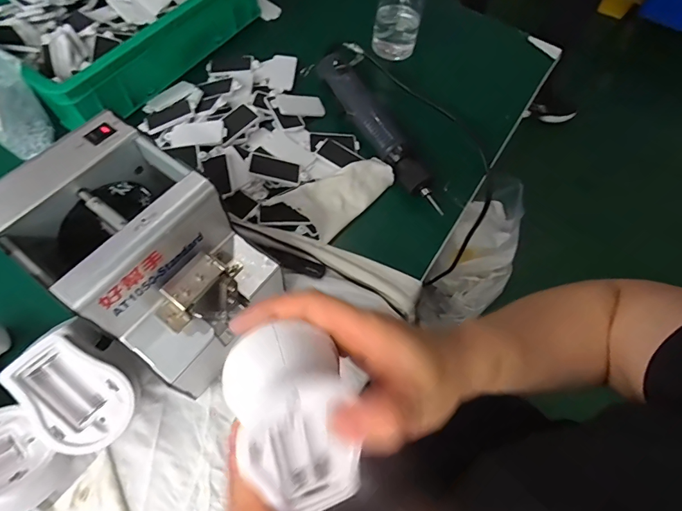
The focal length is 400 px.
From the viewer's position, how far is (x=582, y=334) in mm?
320

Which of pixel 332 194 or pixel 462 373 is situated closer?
pixel 462 373

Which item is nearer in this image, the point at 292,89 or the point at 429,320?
the point at 292,89

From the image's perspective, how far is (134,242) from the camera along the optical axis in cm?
26.9

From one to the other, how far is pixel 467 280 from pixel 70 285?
85.4 centimetres

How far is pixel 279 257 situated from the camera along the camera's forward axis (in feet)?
1.37

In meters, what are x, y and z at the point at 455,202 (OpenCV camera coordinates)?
(0.138, -0.064, 0.476)

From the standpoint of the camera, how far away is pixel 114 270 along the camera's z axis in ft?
0.86

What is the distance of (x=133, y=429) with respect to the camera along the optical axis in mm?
343

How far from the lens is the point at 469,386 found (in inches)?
9.37

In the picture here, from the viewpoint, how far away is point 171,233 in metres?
0.28

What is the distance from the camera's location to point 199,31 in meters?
0.54

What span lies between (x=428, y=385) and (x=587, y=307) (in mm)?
201

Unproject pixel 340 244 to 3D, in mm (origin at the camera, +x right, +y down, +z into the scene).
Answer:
(0, -12, 436)

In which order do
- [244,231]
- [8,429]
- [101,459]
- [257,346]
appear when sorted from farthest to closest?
[244,231] → [101,459] → [8,429] → [257,346]

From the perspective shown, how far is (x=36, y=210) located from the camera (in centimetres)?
28.5

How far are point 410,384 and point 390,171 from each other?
30.4cm

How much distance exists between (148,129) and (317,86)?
21.7 cm

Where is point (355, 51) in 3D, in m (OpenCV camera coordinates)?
(0.020, -0.284, 0.551)

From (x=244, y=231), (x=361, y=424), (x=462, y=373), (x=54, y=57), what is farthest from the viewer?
(x=54, y=57)

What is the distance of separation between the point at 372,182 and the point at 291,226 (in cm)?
10.7

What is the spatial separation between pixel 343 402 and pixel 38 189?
27.0 cm

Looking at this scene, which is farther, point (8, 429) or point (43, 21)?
point (43, 21)
